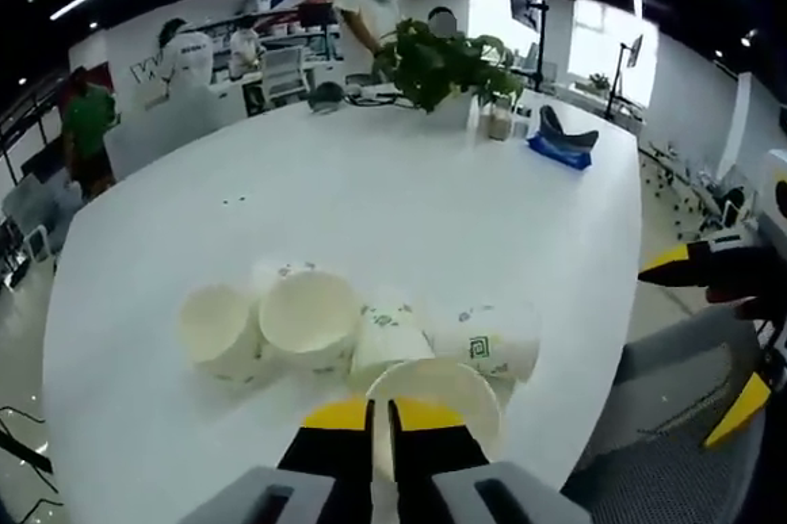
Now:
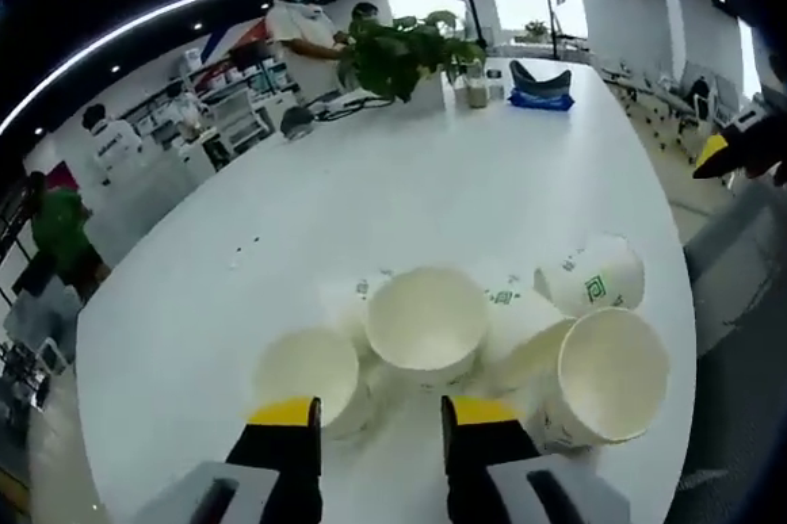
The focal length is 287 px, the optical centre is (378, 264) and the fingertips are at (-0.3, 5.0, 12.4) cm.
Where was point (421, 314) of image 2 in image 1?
[305, 309]
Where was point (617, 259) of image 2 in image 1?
[518, 329]
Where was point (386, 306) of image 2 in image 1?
[282, 292]
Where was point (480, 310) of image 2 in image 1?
[348, 323]
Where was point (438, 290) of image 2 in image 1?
[327, 294]
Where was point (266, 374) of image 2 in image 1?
[186, 313]
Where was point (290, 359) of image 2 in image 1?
[205, 307]
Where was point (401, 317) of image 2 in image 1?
[290, 305]
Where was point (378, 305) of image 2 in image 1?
[279, 289]
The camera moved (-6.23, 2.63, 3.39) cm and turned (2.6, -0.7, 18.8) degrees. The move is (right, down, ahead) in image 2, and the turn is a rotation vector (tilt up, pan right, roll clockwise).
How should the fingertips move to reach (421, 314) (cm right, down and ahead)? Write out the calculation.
In image 1: (305, 309)
Lens distortion: small
Corrected for the turn = (305, 309) rotated by (-2.6, 0.7, -18.8) degrees = (329, 343)
Parallax in x = 329 − 421 = -92 px
Pixels from centre = 329 − 378 = -49 px
Depth = (focal length × move right − pixels from centre × move ahead) ÷ parallax = (287 × (-6.23) − (-49) × 3.39) ÷ (-92) = (-1788.01 − (-166.11)) ÷ (-92) = -1621.9 ÷ (-92) = 17.6 cm
Right of the camera = (x − centre x) × depth ÷ focal length = (421 − 378) × 17.6 ÷ 287 = 2.6 cm
Down from the camera = (y − centre y) × depth ÷ focal length = (314 − 264) × 17.6 ÷ 287 = 3.1 cm
Offset = (right, down, depth) − fingertips = (2.6, 3.1, 17.6) − (-0.3, 5.0, 12.4) = (2.9, -1.9, 5.2) cm
Would the fingertips close on that exact spot? no
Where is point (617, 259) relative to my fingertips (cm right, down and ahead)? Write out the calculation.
In image 1: (518, 329)
Lens distortion: too large to triangulate
Estimated depth ≈ 16.5 cm
Right of the camera ≈ 18.5 cm
Down from the camera ≈ -0.4 cm
Offset = (right, down, depth) − fingertips = (18.5, -0.4, 16.5) − (-0.3, 5.0, 12.4) = (18.8, -5.4, 4.1) cm
Would the fingertips close on that exact spot? no
